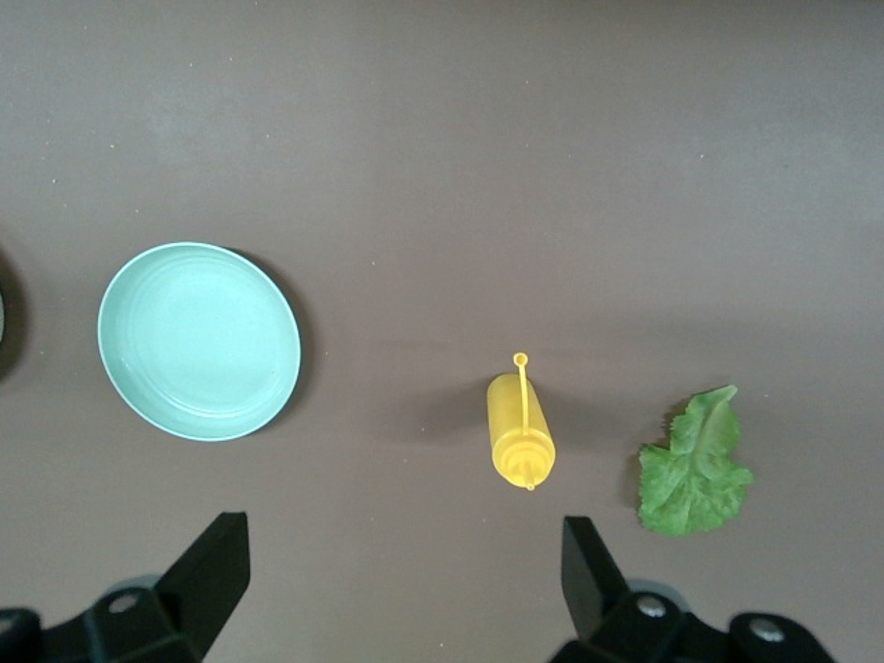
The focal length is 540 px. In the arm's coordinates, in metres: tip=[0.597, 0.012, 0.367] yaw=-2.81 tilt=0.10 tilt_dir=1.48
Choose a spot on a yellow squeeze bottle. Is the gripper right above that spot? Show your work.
Yellow squeeze bottle: pixel (521, 435)
Spot straight below the gripper: (445, 318)
Offset right in the image ≈ 0.060 m
Offset up in the image ≈ -0.063 m
Image right, in the arm's axes = (cos(yaw), sin(yaw)) = (cos(-2.81), sin(-2.81)) = (-0.946, -0.326)
Image up, in the arm's axes = (-sin(yaw), cos(yaw)) = (0.326, -0.946)
Move = offset right × image right + offset up × image up = 0.060 × (-0.946, -0.326) + (-0.063) × (0.326, -0.946) = (-0.077, 0.040) m
Target = tip + move = (0.597, 0.012) + (-0.077, 0.040) = (0.520, 0.052) m
Length of the move = √((-0.077)² + 0.040²) = 0.087 m
Lined up (within 0.02 m)? 0.087 ≥ 0.02, so no
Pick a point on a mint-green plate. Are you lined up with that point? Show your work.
Mint-green plate: pixel (200, 341)
Spot straight below the gripper: (445, 318)
Offset right in the image ≈ -0.245 m
Offset up in the image ≈ -0.023 m
Image right, in the arm's axes = (cos(yaw), sin(yaw)) = (cos(-2.81), sin(-2.81)) = (-0.946, -0.326)
Image up, in the arm's axes = (-sin(yaw), cos(yaw)) = (0.326, -0.946)
Move = offset right × image right + offset up × image up = -0.245 × (-0.946, -0.326) + (-0.023) × (0.326, -0.946) = (0.224, 0.102) m
Target = tip + move = (0.597, 0.012) + (0.224, 0.102) = (0.821, 0.114) m
Length of the move = √(0.224² + 0.102²) = 0.246 m
Lined up (within 0.02 m)? 0.246 ≥ 0.02, so no
